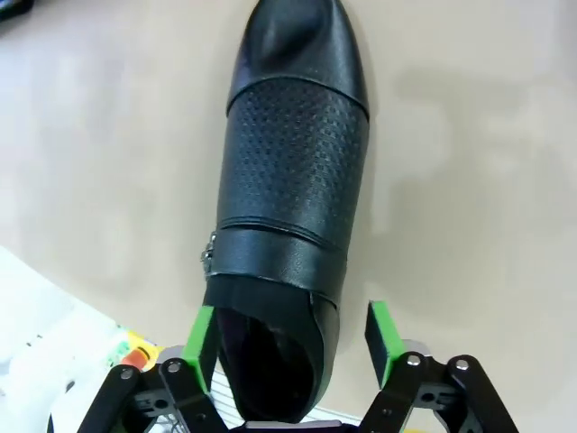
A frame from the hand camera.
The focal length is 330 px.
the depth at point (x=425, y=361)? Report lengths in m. about 0.096 meters
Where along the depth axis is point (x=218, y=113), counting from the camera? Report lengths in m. about 0.217 meters
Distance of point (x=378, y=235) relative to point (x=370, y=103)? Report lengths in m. about 0.084 meters
